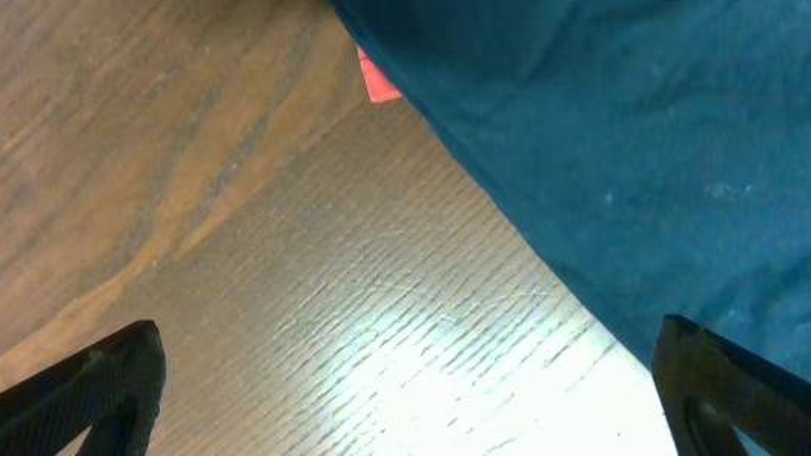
Q: How long is a straight line from the fingertips to the navy garment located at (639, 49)?
[1] 6.6 inches [2] 3.2 inches
A: 1
